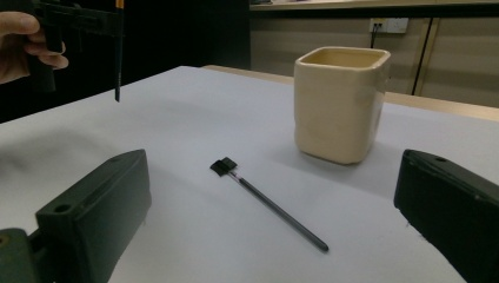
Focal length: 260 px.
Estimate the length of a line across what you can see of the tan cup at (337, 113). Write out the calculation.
Real size ≈ 13.4 cm
Opposite edges: (333, 161), (343, 47)
Size in pixels = √((343 − 333)² + (161 − 47)²) = 114 px
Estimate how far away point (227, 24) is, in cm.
138.9
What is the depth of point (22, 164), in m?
0.352
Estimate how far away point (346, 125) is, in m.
0.256
